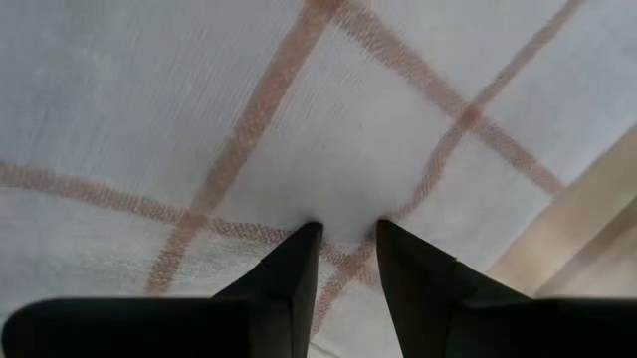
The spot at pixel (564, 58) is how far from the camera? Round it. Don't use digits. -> Ten centimetres
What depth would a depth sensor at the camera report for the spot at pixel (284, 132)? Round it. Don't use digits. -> Nine centimetres
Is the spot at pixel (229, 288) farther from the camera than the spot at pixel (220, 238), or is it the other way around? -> The spot at pixel (220, 238)
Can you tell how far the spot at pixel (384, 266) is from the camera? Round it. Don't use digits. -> Ten centimetres
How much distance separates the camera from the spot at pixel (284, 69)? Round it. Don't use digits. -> Eight centimetres
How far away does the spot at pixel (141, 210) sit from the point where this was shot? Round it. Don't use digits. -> Eight centimetres
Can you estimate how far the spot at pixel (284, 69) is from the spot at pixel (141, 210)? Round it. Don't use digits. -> Five centimetres
